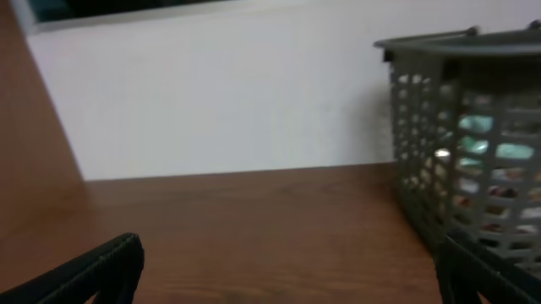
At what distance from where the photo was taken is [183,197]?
1.934 feet

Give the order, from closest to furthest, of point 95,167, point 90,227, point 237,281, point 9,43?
point 237,281 → point 90,227 → point 9,43 → point 95,167

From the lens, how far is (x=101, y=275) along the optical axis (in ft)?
0.24

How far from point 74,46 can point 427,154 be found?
714mm

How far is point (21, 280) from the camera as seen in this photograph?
408 millimetres

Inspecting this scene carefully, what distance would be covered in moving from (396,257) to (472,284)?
0.35 m

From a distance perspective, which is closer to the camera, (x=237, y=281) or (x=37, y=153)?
(x=237, y=281)

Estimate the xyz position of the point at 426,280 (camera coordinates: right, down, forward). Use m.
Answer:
(0.192, 0.161, 0.341)

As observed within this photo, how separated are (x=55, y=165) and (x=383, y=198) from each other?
73.2cm

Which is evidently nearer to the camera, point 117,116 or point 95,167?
point 117,116

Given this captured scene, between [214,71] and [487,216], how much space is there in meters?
0.53

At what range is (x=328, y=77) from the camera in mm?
582

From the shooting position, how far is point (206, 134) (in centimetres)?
64.8

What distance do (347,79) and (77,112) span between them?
0.63 metres

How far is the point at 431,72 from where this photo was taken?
11.10 inches

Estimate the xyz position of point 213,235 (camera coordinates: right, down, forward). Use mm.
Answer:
(-101, 140, 463)

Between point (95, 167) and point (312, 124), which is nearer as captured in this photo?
point (312, 124)

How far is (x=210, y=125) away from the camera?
0.64 metres

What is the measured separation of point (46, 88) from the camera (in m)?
0.63

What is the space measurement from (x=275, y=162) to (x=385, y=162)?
25.7 centimetres

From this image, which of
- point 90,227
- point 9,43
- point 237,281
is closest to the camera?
point 237,281

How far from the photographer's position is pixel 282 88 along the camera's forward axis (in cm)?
59.7

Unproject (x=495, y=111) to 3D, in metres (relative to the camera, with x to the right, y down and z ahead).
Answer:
(0.188, -0.035, 0.229)
